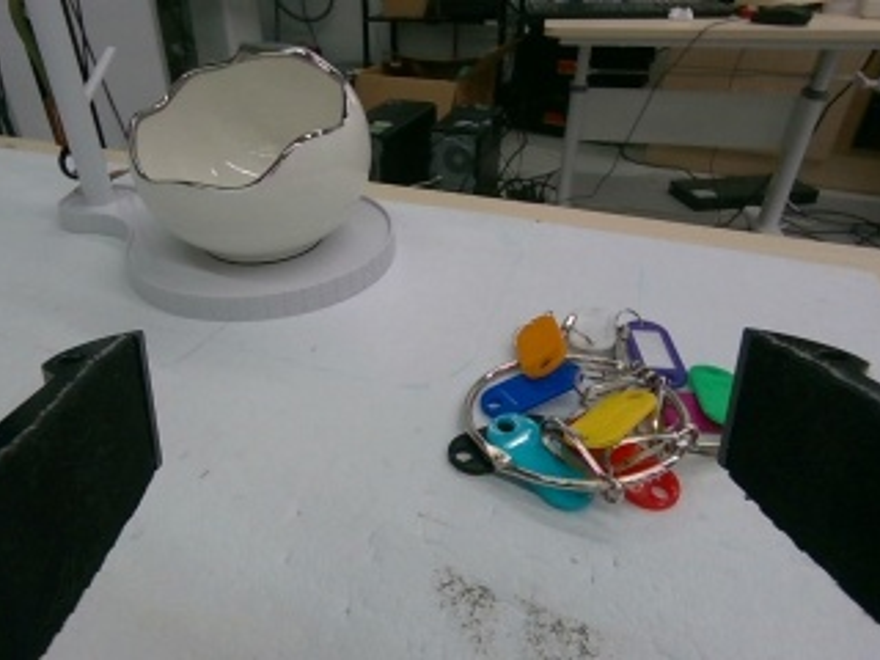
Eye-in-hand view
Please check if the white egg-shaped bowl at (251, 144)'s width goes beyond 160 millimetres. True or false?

false

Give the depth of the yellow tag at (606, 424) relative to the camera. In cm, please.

22.3 centimetres

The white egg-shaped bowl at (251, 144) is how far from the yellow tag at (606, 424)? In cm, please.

27.6 centimetres

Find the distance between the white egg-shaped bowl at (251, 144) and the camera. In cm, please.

38.2 centimetres

